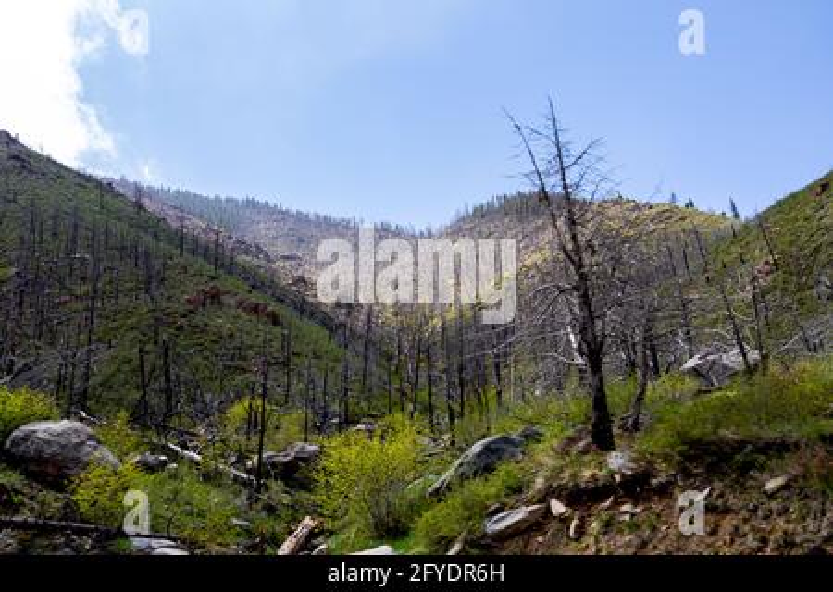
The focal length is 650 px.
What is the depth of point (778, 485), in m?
8.445
